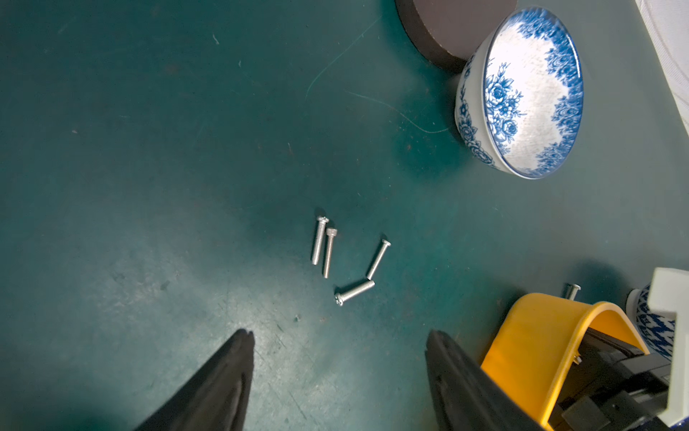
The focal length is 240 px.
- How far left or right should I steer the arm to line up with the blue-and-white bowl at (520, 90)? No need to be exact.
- I'd say 17 centimeters right.
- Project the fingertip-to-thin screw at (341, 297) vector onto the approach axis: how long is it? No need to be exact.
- I'd say 7 centimeters.
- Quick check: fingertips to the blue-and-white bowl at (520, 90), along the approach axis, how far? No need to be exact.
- Estimated 18 centimeters.
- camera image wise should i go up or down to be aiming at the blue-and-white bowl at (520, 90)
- Up, as the camera sees it.
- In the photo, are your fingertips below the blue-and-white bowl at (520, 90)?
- Yes.
